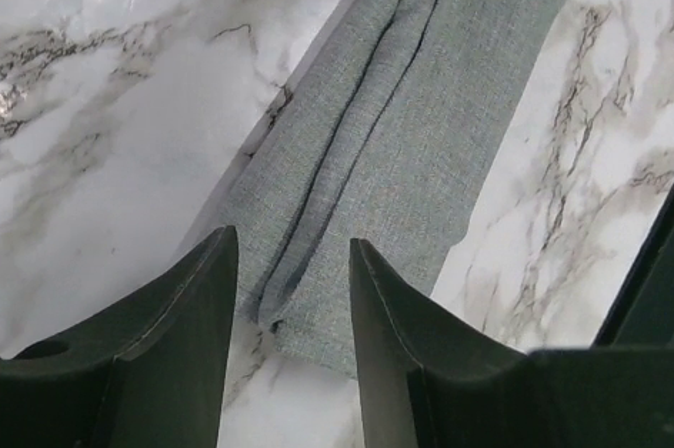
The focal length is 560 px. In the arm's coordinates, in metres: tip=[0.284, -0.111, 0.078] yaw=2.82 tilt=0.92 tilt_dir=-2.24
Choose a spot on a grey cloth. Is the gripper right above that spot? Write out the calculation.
Grey cloth: pixel (381, 147)
Going straight down, the gripper lands at: (232, 231)
Offset right in the image ≈ 0.056 m
Offset up in the image ≈ 0.029 m
Image right, in the arm's axes = (cos(yaw), sin(yaw)) = (cos(2.82), sin(2.82)) = (-0.949, 0.316)
Image up, in the arm's axes = (-sin(yaw), cos(yaw)) = (-0.316, -0.949)
Move = offset right · image right + offset up · image up = 0.056 · (-0.949, 0.316) + 0.029 · (-0.316, -0.949) = (-0.062, -0.010) m
Target = tip + move = (0.284, -0.111) + (-0.062, -0.010) = (0.222, -0.121) m
Distance to move = √((-0.062)² + (-0.010)²) = 0.063 m
Lined up (within 0.02 m)? 0.063 ≥ 0.02, so no
